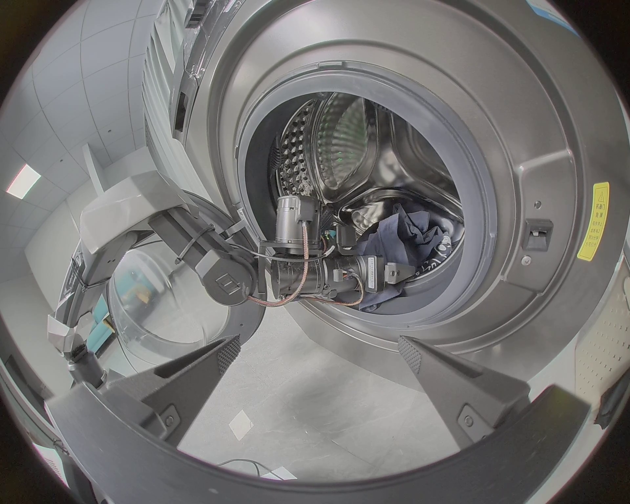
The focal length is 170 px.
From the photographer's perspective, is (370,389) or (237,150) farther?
(370,389)

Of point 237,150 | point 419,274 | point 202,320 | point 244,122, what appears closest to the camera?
point 244,122

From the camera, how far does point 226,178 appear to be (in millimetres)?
265

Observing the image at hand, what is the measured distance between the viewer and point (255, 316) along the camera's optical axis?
1.246 ft

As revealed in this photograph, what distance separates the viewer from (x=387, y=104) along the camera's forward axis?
7.9 cm

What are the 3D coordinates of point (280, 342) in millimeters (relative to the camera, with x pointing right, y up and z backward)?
(-148, -386, -663)

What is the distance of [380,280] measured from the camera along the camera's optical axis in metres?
0.219

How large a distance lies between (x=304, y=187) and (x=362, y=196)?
0.583 feet

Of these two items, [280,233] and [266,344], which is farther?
[266,344]

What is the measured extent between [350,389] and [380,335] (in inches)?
12.01

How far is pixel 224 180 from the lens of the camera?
0.903ft

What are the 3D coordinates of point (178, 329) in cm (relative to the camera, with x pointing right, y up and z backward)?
(-35.2, -20.2, -34.0)

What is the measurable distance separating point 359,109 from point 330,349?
2.277 ft

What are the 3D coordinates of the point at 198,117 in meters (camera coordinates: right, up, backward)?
(-0.179, 0.205, -0.185)

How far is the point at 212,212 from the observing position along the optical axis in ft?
0.925

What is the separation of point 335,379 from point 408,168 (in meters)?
0.615

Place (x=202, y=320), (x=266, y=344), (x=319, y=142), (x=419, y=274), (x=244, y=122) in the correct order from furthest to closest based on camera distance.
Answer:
1. (x=266, y=344)
2. (x=319, y=142)
3. (x=202, y=320)
4. (x=419, y=274)
5. (x=244, y=122)

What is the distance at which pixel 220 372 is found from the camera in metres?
0.074

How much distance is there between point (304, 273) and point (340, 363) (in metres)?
0.468

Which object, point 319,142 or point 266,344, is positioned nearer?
point 319,142

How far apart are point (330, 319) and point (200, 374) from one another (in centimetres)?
30.5

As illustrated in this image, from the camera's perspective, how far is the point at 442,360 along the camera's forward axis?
57mm

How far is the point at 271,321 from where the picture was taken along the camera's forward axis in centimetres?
78.8
